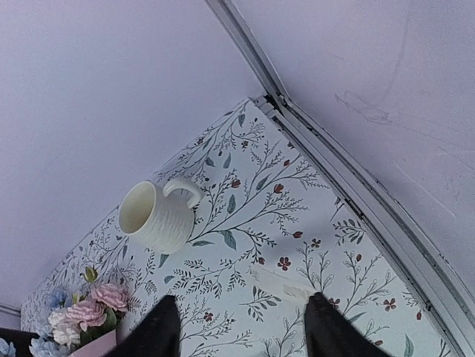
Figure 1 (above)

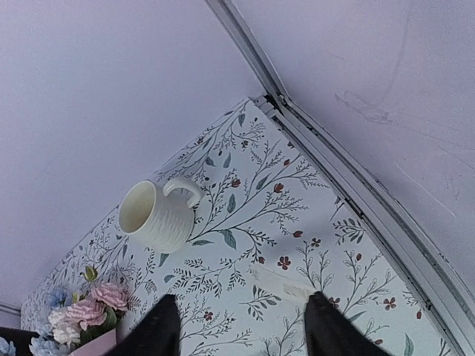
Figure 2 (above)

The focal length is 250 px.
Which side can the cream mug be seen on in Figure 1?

left

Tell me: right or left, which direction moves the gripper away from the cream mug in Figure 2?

right

